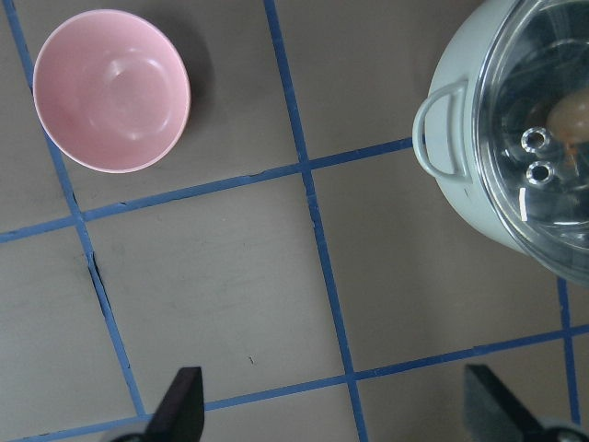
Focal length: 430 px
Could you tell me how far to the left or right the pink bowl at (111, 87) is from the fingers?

188 mm to the left

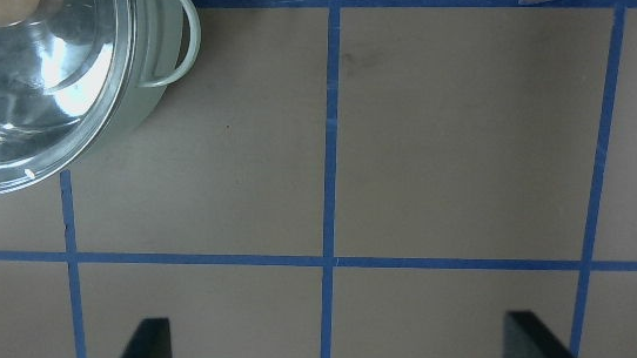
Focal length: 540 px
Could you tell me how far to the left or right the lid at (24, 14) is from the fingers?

214 mm to the left

